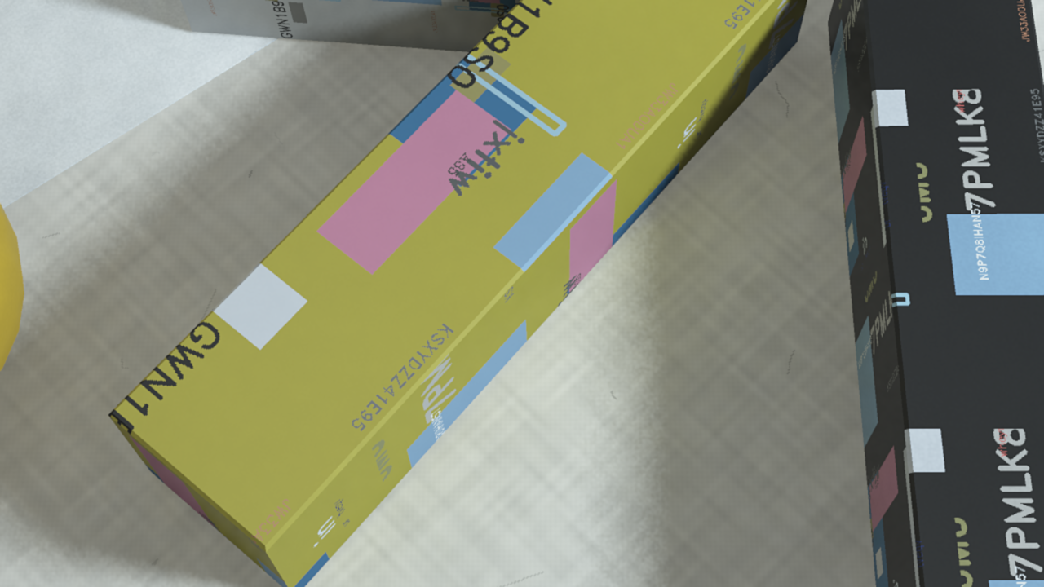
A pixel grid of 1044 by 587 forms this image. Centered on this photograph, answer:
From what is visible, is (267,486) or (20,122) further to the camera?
(20,122)

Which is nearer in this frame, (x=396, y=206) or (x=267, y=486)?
(x=267, y=486)

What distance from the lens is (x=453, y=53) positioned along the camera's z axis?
40.7 centimetres

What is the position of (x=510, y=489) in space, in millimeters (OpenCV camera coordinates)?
(-3, 44, 359)

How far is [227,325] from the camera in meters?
0.334

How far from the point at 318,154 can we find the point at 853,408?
0.469 feet

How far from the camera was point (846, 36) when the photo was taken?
0.381m

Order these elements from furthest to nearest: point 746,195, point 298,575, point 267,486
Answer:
point 746,195
point 298,575
point 267,486

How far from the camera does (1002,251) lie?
0.333 metres

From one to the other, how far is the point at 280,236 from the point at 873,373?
144 mm

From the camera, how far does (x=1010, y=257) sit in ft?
1.091

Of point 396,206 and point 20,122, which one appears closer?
point 396,206

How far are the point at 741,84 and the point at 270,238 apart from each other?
12.0 cm

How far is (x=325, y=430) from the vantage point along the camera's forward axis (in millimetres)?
324

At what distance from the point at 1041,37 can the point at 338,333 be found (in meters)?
0.199

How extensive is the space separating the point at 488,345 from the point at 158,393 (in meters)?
0.071

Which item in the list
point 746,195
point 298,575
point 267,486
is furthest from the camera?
point 746,195

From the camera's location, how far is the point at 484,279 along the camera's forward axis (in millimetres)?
337

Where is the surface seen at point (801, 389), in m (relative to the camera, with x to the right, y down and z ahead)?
(0.064, 0.022, 0.367)

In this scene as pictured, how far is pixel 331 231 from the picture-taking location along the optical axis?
343mm

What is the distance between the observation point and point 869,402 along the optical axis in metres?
0.354

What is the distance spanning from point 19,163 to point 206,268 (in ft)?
0.186

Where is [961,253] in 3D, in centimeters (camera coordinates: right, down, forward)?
(9.1, -0.8, 33.3)
